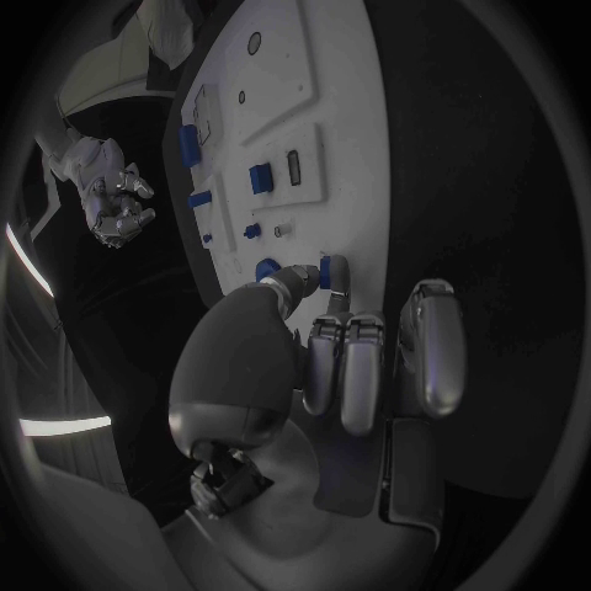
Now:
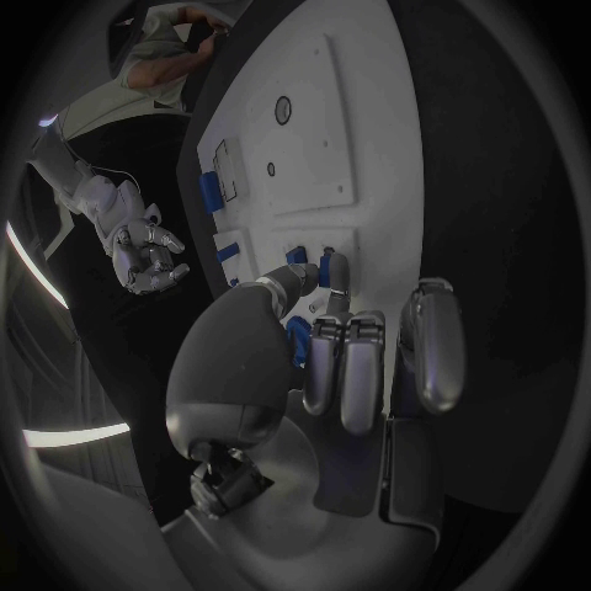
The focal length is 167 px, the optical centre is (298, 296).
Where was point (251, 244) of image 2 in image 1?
[223, 189]
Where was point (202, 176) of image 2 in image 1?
[182, 128]
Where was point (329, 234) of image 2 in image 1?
[291, 138]
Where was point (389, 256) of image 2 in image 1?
[355, 143]
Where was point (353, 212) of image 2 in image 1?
[316, 110]
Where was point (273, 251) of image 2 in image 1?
[242, 185]
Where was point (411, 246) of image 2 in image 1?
[377, 125]
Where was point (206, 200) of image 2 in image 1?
[184, 152]
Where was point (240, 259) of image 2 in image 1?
[213, 207]
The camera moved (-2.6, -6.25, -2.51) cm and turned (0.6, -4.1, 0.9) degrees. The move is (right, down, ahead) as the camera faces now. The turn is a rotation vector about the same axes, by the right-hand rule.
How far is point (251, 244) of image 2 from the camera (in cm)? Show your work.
Same point in image 1: (223, 189)
Lens distortion: too large to triangulate
Estimated depth ~ 25.9 cm
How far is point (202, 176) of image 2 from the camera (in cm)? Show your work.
Same point in image 1: (182, 128)
Lens distortion: too large to triangulate
Estimated depth ~ 23.5 cm
